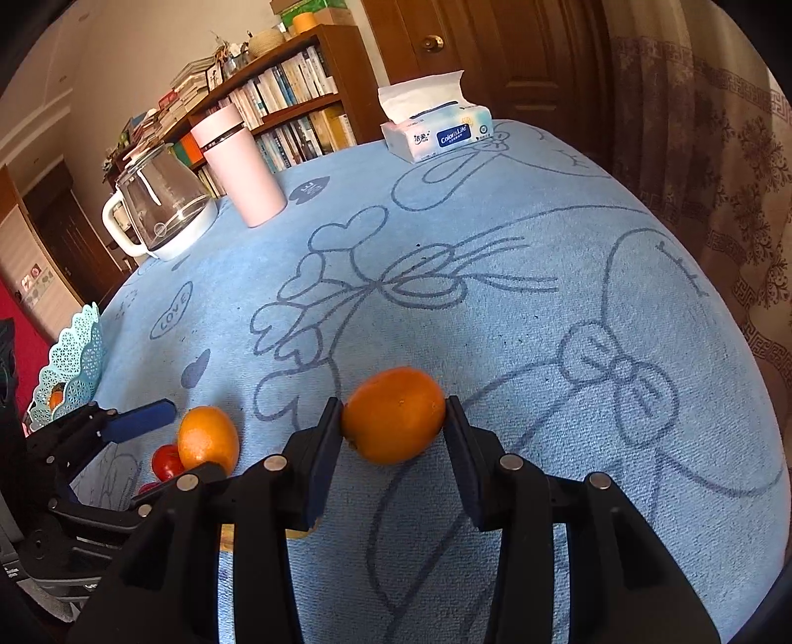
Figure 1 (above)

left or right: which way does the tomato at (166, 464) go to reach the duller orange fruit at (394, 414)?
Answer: right
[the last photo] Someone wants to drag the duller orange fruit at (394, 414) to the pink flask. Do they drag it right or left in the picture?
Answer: left
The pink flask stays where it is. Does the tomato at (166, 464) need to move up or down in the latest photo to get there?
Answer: up
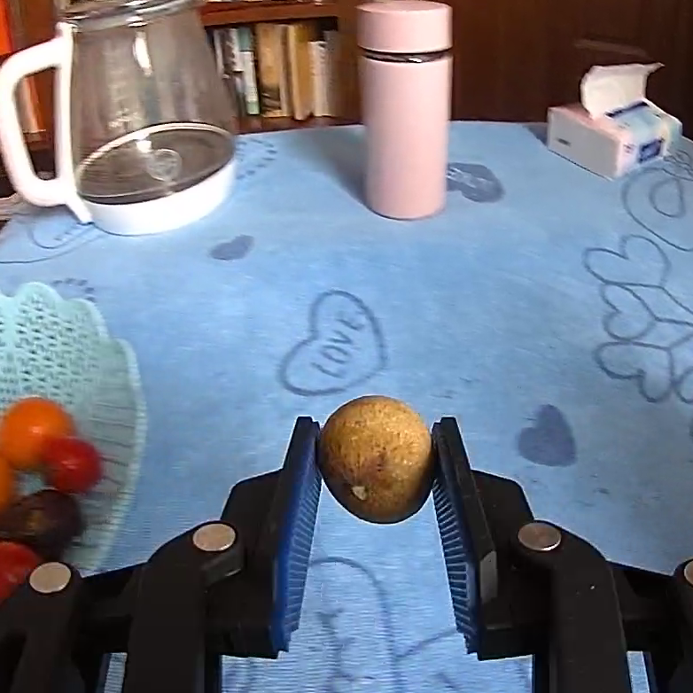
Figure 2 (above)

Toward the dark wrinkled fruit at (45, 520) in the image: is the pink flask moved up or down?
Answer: down
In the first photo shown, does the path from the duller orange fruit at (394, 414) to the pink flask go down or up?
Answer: up
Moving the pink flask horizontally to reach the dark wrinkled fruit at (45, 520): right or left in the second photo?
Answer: left
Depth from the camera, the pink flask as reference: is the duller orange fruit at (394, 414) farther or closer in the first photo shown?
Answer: closer
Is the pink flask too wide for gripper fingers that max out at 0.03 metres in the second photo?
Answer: yes
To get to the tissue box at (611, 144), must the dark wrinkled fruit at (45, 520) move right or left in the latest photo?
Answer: right
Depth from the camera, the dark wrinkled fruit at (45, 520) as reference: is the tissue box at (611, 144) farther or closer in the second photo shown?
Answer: farther
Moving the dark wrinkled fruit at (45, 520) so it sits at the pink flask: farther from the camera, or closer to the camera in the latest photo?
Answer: farther
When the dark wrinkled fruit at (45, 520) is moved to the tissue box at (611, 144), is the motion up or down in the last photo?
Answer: up
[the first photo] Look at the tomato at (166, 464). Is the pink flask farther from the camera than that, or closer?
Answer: farther
